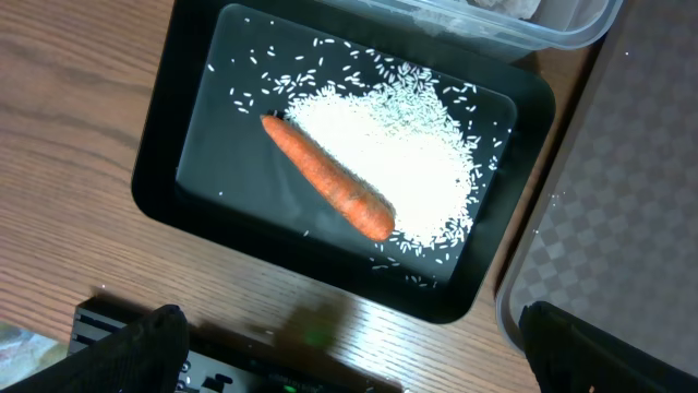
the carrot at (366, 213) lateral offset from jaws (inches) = right by 0.5
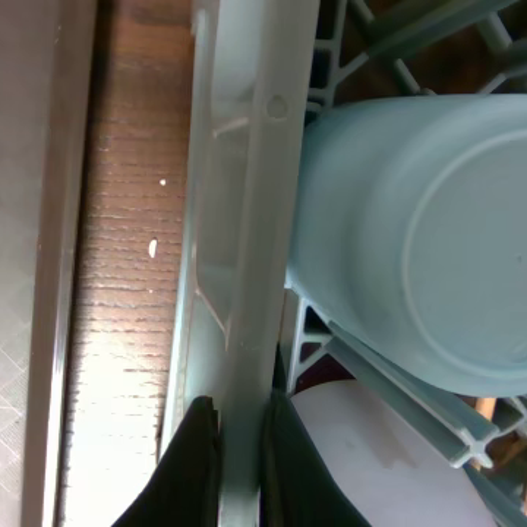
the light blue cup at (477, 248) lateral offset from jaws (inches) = right by 1.7
